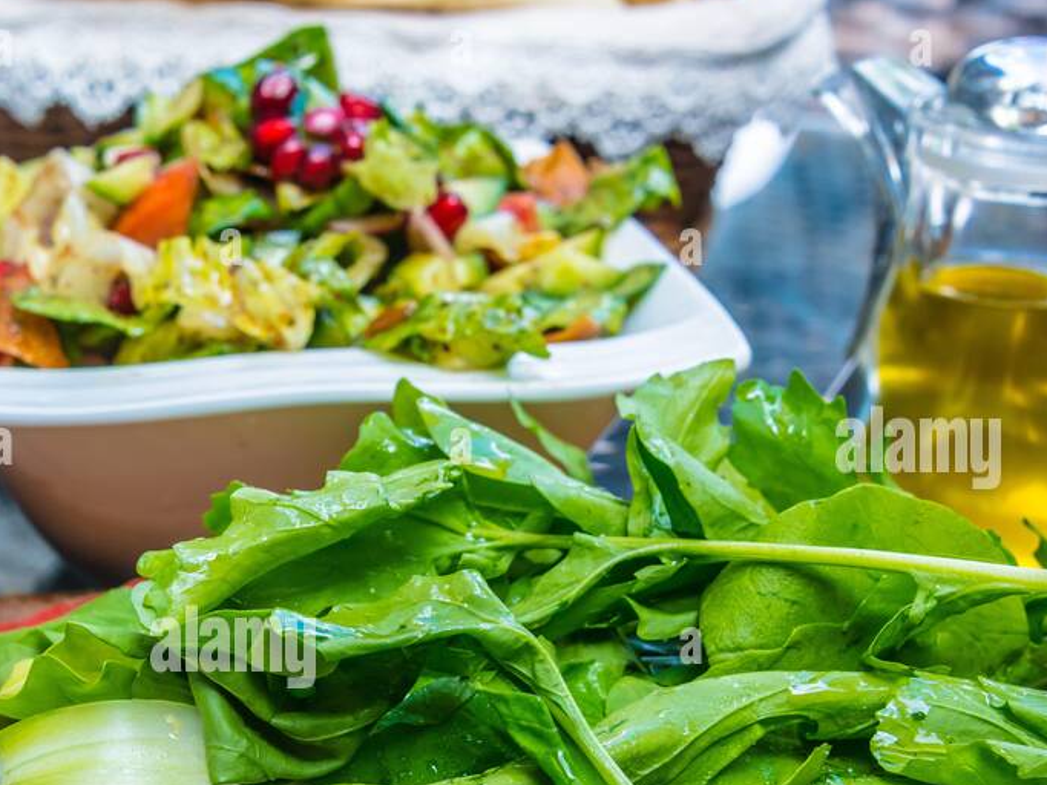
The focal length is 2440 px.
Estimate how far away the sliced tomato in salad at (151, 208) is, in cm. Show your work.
Edge pixels: (198, 163), (127, 237)
Real size ≈ 2.4 cm
Size in pixels = √((198 - 127)² + (237 - 163)²) = 103 px
Distance from the camera = focal length · real size / size in pixels = 2440 · 2.4 / 103 = 56.9 cm
